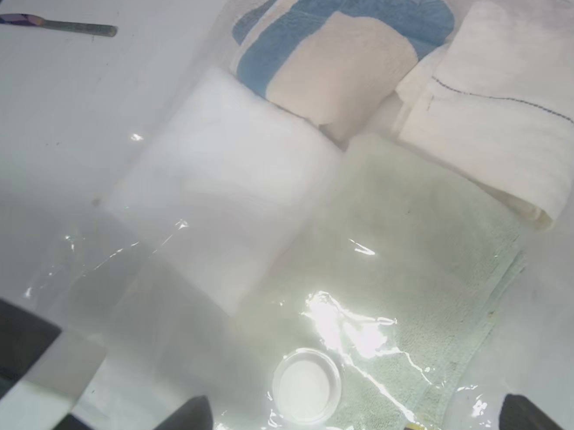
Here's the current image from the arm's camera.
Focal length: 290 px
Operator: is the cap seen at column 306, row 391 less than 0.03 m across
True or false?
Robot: false
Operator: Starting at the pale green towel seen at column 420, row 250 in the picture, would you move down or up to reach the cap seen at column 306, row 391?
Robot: down
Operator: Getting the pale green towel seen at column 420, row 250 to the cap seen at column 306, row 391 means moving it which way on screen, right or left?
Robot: left
